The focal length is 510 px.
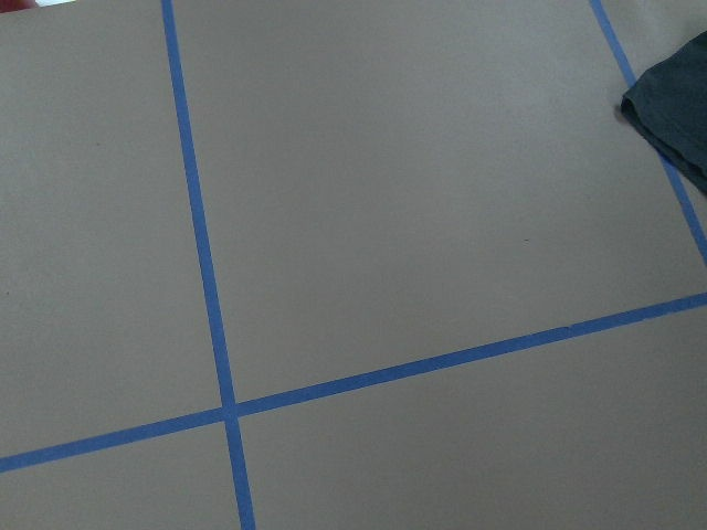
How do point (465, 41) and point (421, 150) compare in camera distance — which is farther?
point (465, 41)

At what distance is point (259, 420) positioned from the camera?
38.3 cm

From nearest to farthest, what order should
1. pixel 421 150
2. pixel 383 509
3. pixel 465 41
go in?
pixel 383 509 < pixel 421 150 < pixel 465 41

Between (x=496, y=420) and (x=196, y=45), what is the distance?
41.4 centimetres

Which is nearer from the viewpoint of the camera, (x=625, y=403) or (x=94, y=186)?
(x=625, y=403)

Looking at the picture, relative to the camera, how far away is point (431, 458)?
0.378m

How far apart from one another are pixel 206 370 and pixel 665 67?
482 mm

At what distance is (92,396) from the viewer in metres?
0.385

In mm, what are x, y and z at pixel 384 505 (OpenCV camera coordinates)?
(22, 170, 369)

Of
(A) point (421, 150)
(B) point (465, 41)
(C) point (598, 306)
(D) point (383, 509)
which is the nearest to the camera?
(D) point (383, 509)

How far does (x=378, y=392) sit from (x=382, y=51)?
1.003 ft

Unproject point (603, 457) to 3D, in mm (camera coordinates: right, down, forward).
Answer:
(185, 141, 380)

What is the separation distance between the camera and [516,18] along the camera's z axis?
48.6 cm

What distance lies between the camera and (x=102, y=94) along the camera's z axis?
45.5 cm

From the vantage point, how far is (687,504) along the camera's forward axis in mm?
372

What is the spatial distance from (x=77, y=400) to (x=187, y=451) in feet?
0.302

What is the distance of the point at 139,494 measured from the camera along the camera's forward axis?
14.46 inches

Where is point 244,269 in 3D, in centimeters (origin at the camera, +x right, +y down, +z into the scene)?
(-8.8, 0.2, 41.4)

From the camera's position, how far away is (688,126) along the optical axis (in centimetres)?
45.4

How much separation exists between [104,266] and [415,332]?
0.255 meters

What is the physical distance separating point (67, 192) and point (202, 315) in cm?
15.9

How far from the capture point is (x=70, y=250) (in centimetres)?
41.6

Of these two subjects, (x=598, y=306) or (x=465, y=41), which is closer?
(x=598, y=306)
